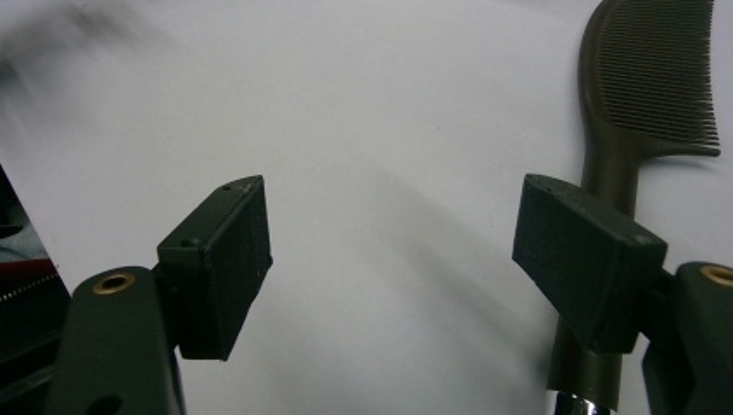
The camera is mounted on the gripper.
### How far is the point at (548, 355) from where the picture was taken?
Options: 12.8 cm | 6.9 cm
12.8 cm

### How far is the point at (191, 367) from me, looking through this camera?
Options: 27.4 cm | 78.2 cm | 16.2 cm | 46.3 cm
16.2 cm

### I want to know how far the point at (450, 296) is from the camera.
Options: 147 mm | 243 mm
147 mm

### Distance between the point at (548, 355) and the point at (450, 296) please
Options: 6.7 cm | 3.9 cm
3.9 cm

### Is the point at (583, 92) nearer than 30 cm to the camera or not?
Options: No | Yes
Yes

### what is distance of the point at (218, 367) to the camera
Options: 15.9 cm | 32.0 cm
15.9 cm

